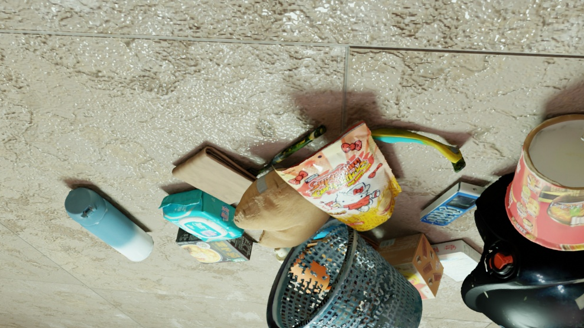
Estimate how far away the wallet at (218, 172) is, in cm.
82.7
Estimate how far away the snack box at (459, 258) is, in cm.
105.3
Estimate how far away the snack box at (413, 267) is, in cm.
99.7
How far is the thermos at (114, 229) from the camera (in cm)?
101.7
